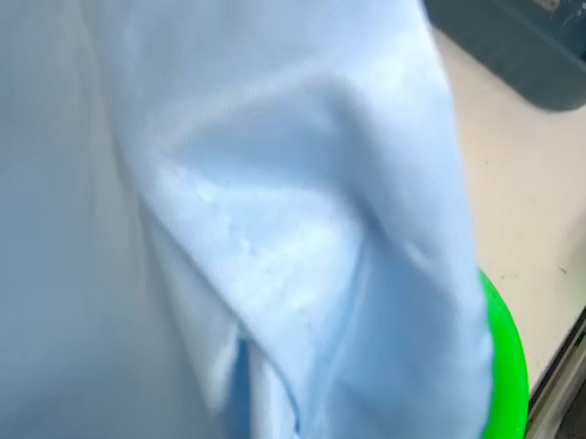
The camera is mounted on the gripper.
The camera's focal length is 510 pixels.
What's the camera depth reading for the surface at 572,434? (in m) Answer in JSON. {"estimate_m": 0.359}
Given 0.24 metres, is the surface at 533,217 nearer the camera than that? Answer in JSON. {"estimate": false}
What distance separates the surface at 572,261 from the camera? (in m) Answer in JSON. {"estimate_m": 0.411}
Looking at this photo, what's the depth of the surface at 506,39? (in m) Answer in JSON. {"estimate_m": 0.417}
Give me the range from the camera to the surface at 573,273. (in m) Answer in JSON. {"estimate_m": 0.407}
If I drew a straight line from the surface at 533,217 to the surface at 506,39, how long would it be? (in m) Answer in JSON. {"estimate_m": 0.136}
